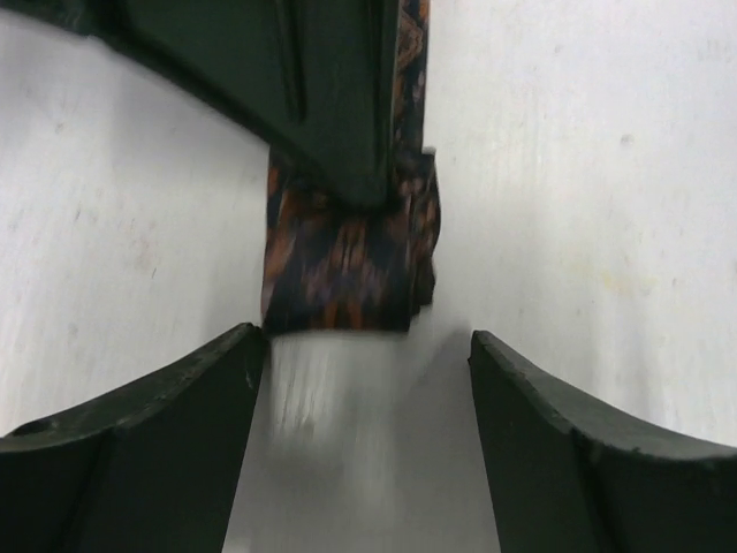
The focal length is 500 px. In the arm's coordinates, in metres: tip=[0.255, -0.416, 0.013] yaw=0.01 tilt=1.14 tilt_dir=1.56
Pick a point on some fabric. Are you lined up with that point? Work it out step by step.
Fabric: pixel (348, 259)
Spot straight below the gripper: (363, 339)
Error right in the image ≈ -0.005 m
Error up in the image ≈ 0.019 m
Image right, in the arm's axes = (cos(yaw), sin(yaw)) = (cos(0.01), sin(0.01)) = (1.000, 0.010)
Image up, in the arm's axes = (-sin(yaw), cos(yaw)) = (-0.010, 1.000)
Move = error right · image right + error up · image up = -0.005 · (1.000, 0.010) + 0.019 · (-0.010, 1.000) = (-0.005, 0.019) m
Target = tip + move = (0.255, -0.416) + (-0.005, 0.019) = (0.250, -0.397) m
Length of the move = √((-0.005)² + 0.019²) = 0.01965 m
Lined up (within 0.02 m)? 0.01965 < 0.02, so yes
